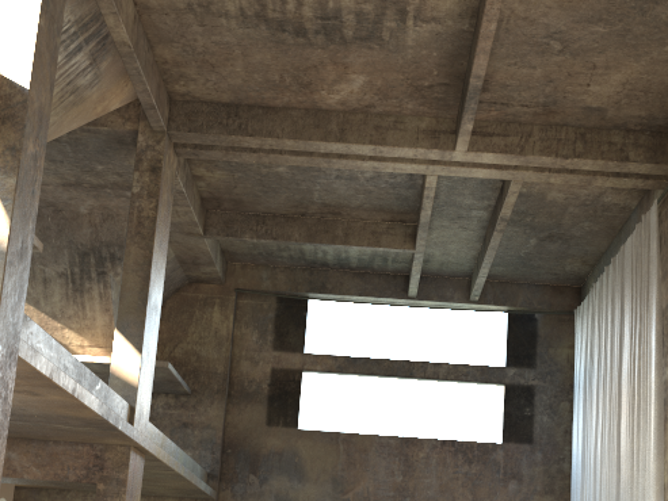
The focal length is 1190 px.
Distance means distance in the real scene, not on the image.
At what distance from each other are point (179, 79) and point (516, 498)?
13204 millimetres

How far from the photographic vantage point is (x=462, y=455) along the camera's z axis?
87.8 feet

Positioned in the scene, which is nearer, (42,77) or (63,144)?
(42,77)

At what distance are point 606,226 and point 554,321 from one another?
4.79m

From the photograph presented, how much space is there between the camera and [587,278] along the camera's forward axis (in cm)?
2678

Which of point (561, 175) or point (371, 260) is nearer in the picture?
point (561, 175)

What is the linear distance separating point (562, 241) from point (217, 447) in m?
8.94

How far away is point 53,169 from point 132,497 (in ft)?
20.8

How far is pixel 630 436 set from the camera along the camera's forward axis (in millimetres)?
19941

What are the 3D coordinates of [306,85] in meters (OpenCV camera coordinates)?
(-0.40, -2.46, 18.22)

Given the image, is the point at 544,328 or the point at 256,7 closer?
the point at 256,7

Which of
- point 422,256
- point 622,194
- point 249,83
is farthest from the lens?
point 422,256

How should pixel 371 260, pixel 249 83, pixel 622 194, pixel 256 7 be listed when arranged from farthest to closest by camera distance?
pixel 371 260, pixel 622 194, pixel 249 83, pixel 256 7

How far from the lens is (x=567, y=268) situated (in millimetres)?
26261

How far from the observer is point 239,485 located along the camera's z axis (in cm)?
2669

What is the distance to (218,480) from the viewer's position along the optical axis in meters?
26.6

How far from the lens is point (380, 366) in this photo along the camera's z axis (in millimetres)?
27410

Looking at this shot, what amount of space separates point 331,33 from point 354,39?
35 cm

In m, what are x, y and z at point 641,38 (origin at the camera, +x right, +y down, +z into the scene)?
(4.08, -2.80, 15.94)

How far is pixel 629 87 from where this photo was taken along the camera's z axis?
17.4m

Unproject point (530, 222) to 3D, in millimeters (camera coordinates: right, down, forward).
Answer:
(3871, -536, 23458)

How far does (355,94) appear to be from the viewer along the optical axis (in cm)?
1835

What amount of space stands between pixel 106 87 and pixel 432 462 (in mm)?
12702
